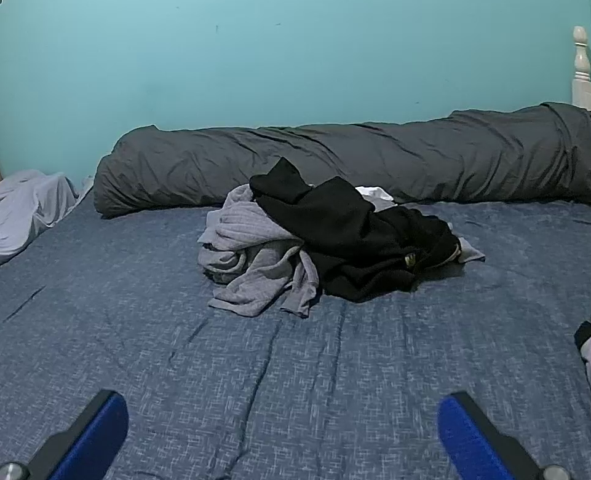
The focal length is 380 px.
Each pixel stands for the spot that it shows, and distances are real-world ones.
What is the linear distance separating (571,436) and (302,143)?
1007mm

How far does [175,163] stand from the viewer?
1124 mm

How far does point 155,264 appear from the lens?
2.915 ft

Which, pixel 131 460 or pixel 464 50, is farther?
pixel 464 50

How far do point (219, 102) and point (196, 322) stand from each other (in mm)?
863

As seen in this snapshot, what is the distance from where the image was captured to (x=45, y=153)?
1.425m

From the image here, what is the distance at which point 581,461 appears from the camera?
0.299m

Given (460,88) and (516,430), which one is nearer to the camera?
(516,430)

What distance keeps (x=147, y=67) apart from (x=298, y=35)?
56.2 centimetres

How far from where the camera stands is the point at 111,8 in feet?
3.553

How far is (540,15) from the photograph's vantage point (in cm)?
83.5

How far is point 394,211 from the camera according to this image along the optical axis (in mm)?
721

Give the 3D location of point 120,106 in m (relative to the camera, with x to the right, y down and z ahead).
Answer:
(-0.671, -0.539, 1.290)

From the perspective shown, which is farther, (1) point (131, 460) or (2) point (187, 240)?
(2) point (187, 240)

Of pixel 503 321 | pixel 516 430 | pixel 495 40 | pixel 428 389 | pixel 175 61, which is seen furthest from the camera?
pixel 175 61

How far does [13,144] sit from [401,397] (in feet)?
6.317

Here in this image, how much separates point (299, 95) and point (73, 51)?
3.088 ft

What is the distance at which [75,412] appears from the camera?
0.487m

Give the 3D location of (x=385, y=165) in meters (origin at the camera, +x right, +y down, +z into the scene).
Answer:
(0.245, -0.207, 1.000)

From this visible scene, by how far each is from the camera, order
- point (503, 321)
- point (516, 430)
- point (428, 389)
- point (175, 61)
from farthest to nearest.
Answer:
point (175, 61) > point (503, 321) > point (428, 389) > point (516, 430)

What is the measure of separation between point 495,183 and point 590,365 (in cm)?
61.5

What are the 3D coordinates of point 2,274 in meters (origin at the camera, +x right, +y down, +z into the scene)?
(-0.946, 0.084, 0.940)

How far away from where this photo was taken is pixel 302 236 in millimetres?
694
